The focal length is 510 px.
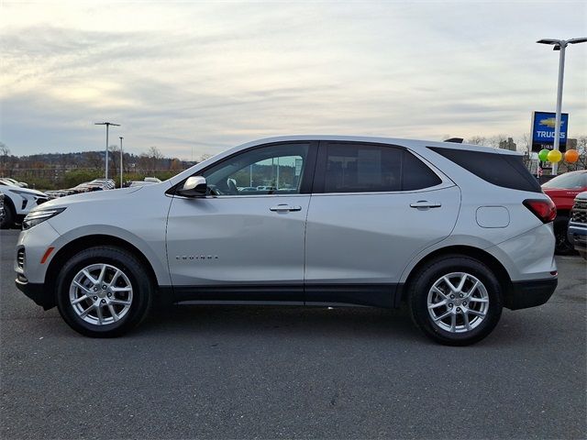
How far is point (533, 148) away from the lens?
25.8 metres

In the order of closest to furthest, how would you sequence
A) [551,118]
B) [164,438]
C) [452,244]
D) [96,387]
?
[164,438]
[96,387]
[452,244]
[551,118]

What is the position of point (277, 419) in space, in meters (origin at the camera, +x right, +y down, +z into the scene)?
(-0.10, 1.20, 3.06)

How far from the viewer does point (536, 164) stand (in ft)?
101

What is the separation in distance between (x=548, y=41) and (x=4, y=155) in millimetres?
58462

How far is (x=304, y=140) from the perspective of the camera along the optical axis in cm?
454

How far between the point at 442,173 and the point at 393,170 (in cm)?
43

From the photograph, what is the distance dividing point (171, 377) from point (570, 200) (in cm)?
842

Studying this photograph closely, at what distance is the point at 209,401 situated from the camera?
3273 millimetres

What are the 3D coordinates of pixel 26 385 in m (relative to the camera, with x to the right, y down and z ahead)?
(-1.83, 1.13, 3.48)

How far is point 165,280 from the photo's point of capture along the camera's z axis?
14.3 ft

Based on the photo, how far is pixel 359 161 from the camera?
14.6 ft

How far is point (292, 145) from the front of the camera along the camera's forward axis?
178 inches

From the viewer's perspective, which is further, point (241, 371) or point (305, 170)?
point (305, 170)

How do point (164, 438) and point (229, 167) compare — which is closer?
point (164, 438)

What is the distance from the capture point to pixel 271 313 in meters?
5.28

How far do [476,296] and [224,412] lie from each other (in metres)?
2.38

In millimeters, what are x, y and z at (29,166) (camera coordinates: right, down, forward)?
(-32336, -6580, 62281)

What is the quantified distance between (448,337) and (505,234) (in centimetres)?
100

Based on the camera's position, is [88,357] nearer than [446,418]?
No

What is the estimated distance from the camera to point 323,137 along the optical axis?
14.9ft

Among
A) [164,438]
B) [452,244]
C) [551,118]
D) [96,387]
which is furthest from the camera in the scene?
[551,118]

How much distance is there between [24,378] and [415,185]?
337 centimetres
